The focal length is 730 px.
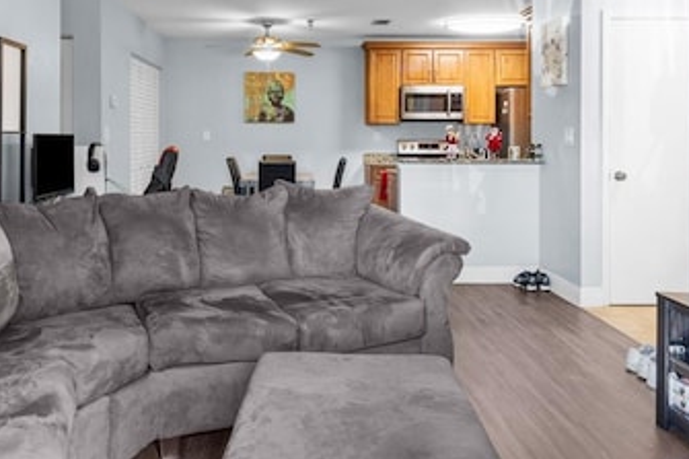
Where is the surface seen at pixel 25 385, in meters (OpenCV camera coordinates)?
(-0.91, 0.44, 2.04)

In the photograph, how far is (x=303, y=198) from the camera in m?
3.88

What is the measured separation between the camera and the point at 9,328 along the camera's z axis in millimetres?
2698

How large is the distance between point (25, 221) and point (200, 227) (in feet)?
2.78

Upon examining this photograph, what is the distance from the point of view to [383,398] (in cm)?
215

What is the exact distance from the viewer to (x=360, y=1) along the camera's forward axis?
6.71m

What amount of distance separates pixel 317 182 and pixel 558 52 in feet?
14.0

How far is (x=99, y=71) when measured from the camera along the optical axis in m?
6.14

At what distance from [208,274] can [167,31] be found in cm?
587

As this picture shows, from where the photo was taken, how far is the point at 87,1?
6.11 m

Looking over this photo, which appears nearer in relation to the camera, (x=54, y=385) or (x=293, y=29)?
(x=54, y=385)

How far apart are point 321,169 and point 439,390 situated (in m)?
7.43

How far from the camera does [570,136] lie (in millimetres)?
5733

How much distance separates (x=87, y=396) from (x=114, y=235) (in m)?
1.09

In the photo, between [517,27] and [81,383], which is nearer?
[81,383]

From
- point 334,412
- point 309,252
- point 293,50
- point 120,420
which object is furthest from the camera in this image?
point 293,50

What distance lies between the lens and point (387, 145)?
31.4ft

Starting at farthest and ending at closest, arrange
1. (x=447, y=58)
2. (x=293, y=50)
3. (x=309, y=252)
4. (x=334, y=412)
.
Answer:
(x=447, y=58)
(x=293, y=50)
(x=309, y=252)
(x=334, y=412)

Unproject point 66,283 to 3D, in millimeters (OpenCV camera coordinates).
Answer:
(-1172, 223, 3009)

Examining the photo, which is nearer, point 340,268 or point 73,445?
point 73,445

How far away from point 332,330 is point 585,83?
335cm

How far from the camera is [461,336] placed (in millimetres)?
4618

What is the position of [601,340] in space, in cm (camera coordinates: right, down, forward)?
(155, 66, 462)
